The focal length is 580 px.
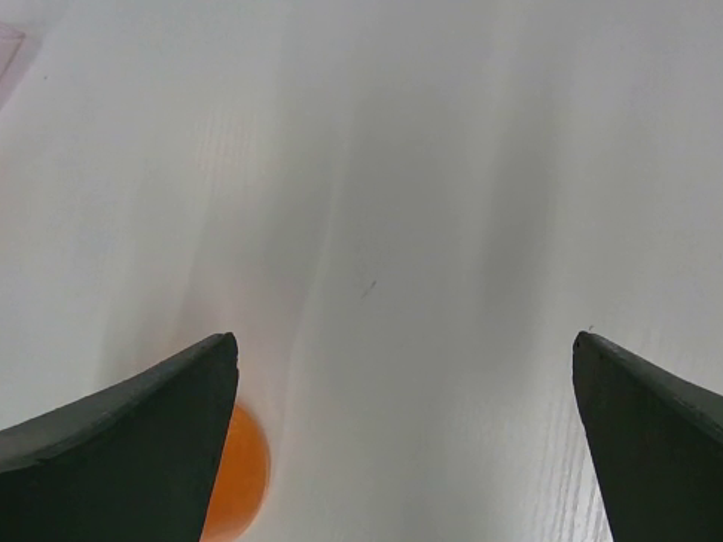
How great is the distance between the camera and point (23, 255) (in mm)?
382

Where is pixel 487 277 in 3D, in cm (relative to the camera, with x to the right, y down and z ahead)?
(6.7, 0.4, 30.6)

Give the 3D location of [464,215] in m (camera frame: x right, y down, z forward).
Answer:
(0.056, -0.030, 0.312)

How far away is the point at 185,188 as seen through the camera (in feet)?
1.169

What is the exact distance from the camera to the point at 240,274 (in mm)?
342

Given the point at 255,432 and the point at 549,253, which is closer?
the point at 549,253

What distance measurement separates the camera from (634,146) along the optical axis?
0.958 ft

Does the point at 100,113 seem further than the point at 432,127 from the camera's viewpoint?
Yes

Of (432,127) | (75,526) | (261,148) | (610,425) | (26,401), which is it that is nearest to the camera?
(75,526)

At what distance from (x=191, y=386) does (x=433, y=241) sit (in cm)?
21.1

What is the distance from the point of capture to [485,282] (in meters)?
0.306

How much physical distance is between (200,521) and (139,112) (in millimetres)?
304

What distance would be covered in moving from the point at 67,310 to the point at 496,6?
0.311 metres

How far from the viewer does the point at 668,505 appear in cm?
9.1

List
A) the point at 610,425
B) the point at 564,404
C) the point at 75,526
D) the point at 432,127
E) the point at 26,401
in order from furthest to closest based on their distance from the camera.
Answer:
the point at 26,401, the point at 432,127, the point at 564,404, the point at 610,425, the point at 75,526

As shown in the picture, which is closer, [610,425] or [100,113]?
[610,425]

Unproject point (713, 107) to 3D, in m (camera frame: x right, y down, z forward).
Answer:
(0.180, -0.084, 0.284)

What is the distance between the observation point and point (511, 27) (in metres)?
0.314

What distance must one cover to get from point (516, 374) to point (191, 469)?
0.694 feet

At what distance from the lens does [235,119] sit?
0.352 metres

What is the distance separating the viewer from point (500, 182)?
0.308m

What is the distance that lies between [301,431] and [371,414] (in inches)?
1.62

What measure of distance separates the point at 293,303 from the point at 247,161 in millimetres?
88
